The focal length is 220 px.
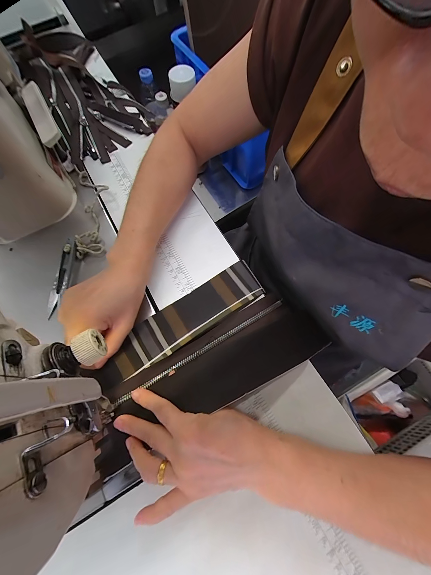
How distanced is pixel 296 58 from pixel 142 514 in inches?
15.46

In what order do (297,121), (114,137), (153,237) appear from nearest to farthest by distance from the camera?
(297,121), (153,237), (114,137)

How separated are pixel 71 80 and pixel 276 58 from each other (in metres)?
0.37

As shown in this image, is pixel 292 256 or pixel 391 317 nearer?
pixel 391 317

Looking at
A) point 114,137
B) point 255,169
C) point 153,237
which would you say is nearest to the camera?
point 153,237

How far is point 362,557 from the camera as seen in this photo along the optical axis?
0.19 metres

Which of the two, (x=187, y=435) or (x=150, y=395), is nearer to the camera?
(x=187, y=435)

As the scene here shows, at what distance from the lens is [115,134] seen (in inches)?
14.02

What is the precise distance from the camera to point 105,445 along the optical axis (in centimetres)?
22.1

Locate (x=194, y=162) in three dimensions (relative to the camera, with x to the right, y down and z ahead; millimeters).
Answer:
(-28, -164, 294)

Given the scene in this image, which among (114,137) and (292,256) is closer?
(292,256)

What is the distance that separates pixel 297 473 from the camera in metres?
0.18

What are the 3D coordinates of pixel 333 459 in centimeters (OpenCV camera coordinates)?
(10.0, 14.5, 18.9)

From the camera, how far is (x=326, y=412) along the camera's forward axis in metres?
0.23

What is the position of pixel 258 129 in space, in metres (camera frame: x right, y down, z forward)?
(0.052, -0.193, 0.272)

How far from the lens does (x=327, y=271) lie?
208mm

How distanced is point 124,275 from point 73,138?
10.57 inches

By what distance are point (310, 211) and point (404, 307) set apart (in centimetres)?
10.7

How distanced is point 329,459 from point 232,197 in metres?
0.59

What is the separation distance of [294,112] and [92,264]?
0.923 ft

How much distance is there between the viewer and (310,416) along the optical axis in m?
0.23

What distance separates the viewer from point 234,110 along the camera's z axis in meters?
0.26

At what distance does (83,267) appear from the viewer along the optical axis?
288mm
